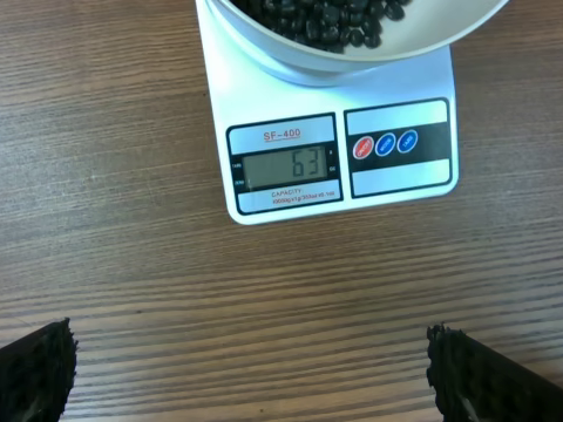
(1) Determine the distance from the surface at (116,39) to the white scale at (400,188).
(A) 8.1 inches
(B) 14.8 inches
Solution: A
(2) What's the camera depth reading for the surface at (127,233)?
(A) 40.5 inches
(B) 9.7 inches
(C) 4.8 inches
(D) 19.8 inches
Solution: B
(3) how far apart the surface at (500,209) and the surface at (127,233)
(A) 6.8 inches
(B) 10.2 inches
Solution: B
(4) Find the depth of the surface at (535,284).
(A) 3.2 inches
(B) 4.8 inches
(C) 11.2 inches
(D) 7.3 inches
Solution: C
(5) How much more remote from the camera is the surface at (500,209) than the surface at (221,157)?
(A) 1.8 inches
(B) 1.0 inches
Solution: A
